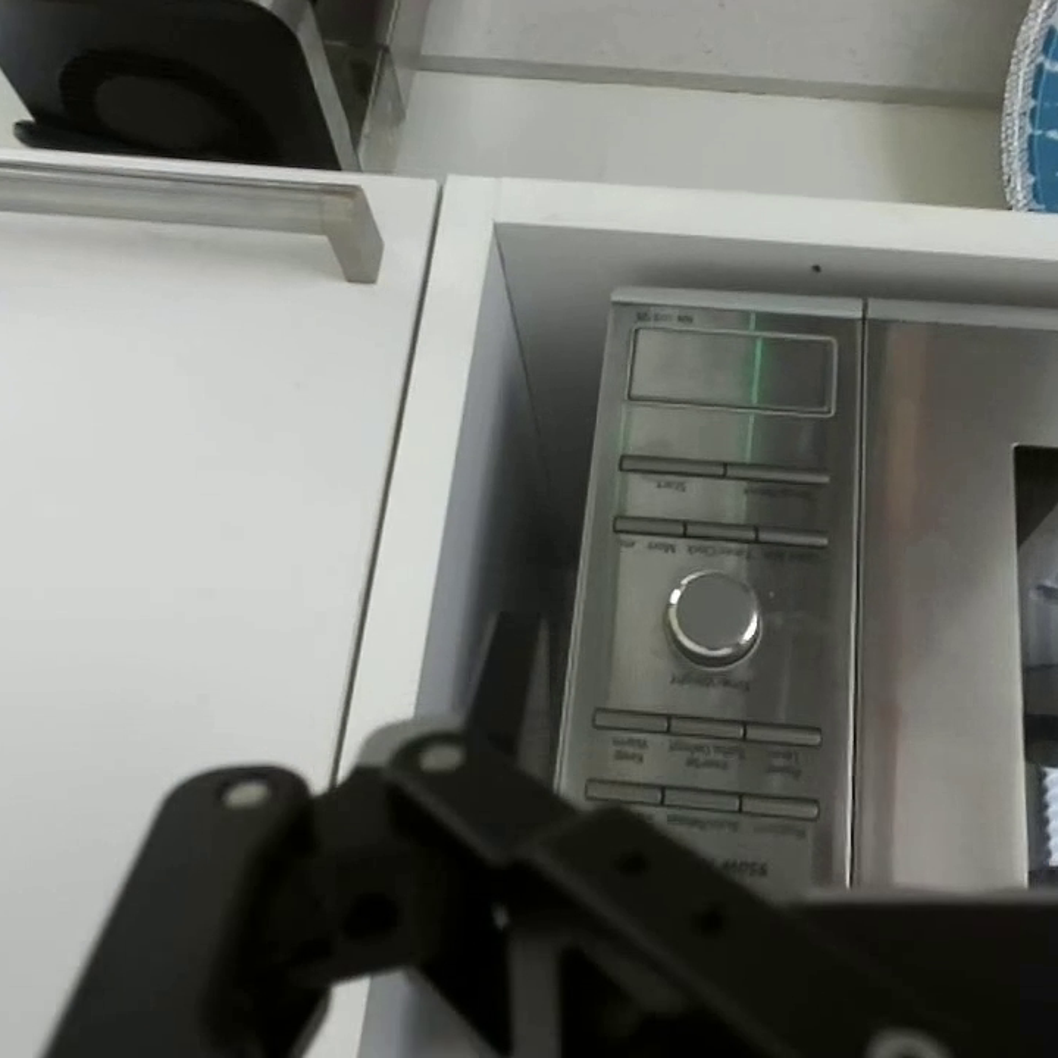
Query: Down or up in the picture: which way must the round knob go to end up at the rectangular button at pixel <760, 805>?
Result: down
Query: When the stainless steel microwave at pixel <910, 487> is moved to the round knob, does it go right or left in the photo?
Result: left
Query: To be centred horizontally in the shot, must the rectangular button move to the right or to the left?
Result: left
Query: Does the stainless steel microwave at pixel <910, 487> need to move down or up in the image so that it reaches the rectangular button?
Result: down
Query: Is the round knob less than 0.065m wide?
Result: Yep
